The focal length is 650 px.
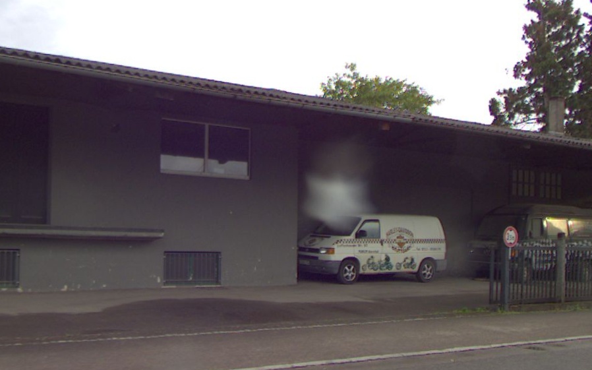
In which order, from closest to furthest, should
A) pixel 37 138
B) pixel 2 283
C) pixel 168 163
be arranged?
pixel 2 283, pixel 37 138, pixel 168 163

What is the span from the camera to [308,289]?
1480 cm

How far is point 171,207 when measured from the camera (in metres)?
15.4

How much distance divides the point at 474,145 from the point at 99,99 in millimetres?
14558

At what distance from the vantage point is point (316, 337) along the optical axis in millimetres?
9889

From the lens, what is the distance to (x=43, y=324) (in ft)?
30.4

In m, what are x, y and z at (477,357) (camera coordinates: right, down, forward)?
(2.44, 2.27, 9.20)

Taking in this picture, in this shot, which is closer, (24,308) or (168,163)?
(24,308)

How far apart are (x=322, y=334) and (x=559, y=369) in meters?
3.33

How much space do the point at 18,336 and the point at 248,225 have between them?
28.8 feet

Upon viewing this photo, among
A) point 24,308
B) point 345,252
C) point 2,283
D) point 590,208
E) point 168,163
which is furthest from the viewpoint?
point 590,208

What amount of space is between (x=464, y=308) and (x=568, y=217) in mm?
10903

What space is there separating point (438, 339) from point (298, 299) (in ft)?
11.8

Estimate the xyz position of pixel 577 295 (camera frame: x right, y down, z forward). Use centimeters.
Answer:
(651, 252, 1627)

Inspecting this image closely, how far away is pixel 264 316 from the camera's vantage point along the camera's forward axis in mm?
11192

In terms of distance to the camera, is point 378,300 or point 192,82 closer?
point 192,82

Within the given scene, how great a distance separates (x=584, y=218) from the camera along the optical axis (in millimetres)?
23633

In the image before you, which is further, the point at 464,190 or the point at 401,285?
the point at 464,190

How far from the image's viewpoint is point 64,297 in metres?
11.9

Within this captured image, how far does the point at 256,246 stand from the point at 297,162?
11.9ft

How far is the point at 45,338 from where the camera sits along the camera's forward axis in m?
8.35

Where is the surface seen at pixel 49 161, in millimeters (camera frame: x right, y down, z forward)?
(-5414, -528, 13724)

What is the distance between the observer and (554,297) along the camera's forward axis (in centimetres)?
1570
